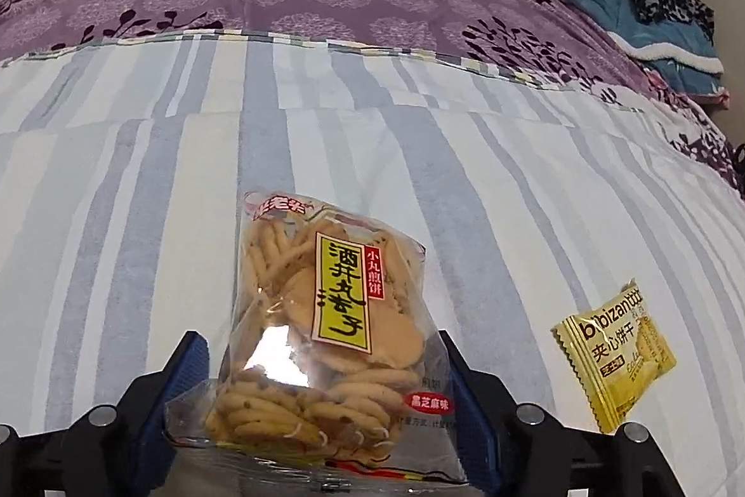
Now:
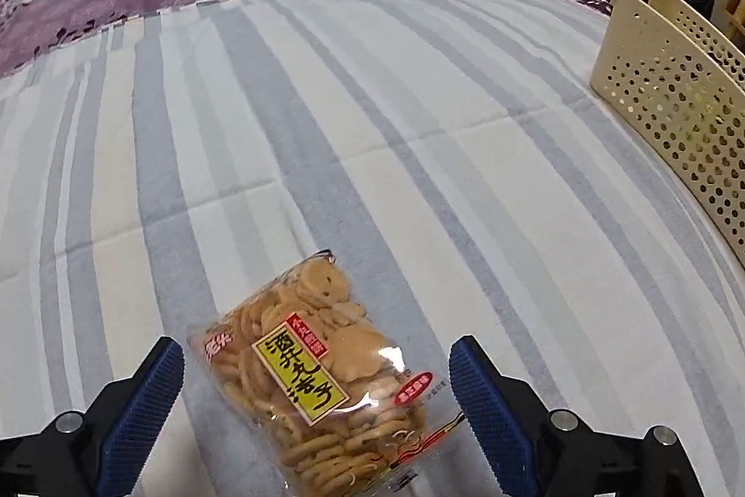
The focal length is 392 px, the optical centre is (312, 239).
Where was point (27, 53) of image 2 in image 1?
[75, 31]
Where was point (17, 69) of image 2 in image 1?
[53, 53]
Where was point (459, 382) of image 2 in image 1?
on the gripper
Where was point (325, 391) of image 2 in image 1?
moved
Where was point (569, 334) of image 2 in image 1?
out of view
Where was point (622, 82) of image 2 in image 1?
out of view
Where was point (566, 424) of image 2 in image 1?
on the gripper
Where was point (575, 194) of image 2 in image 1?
out of view
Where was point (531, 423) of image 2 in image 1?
on the gripper
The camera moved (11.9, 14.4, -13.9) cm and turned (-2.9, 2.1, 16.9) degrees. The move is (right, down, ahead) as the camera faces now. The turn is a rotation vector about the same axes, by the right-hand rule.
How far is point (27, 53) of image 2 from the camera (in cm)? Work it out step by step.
In image 1: (75, 31)
Lens distortion: too large to triangulate
Depth by eye ≈ 49.1 cm
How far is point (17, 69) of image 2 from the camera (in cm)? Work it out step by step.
In image 1: (53, 53)
Lens distortion: too large to triangulate
Depth by eye ≈ 45.2 cm
